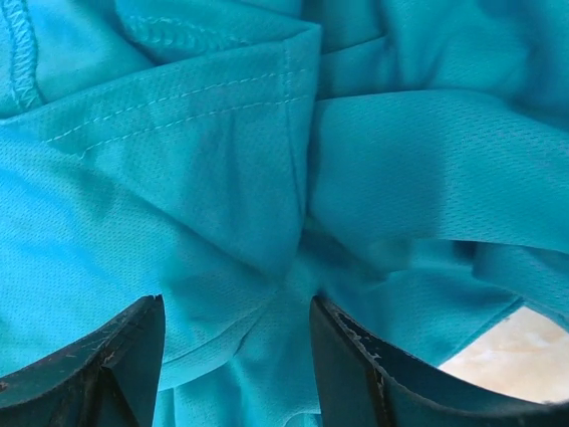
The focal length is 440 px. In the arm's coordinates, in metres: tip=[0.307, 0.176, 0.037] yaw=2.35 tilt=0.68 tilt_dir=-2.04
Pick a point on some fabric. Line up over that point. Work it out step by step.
Fabric: pixel (396, 155)
Where the gripper would land: (233, 303)
Offset right in the image: about 0.048 m
Offset up in the image: about 0.051 m
Image right, in the arm's axes = (cos(yaw), sin(yaw)) = (cos(2.35), sin(2.35)) = (-0.703, 0.711)
Image up, in the arm's axes = (-sin(yaw), cos(yaw)) = (-0.711, -0.703)
Move = offset right * image right + offset up * image up = 0.048 * (-0.703, 0.711) + 0.051 * (-0.711, -0.703) = (-0.070, -0.002) m
Target = tip + move = (0.307, 0.176) + (-0.070, -0.002) = (0.237, 0.174) m
Distance to move = sqrt((-0.070)^2 + (-0.002)^2) = 0.070 m
Lined up before moving (within 0.02 m)? 0.070 >= 0.02, so no
